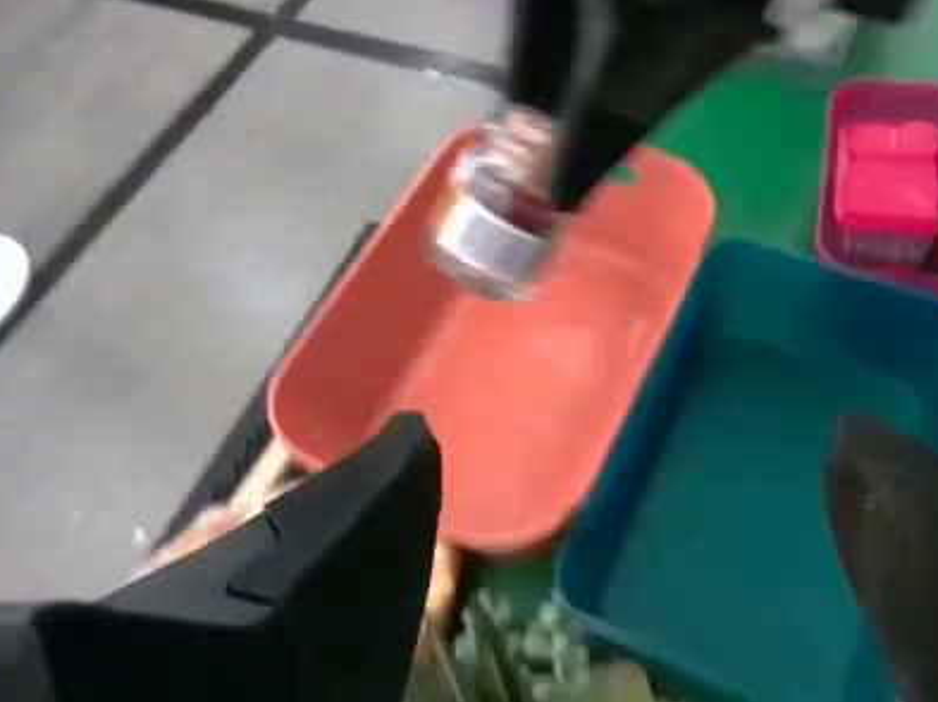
Question: In a left-right mirrored copy of this photo, which side shows the blue tray at 702,581, right or left?
Answer: left

Question: To move the blue tray at 702,581 farther from the frame's centre, would a right or left pan of the camera help?
Answer: left

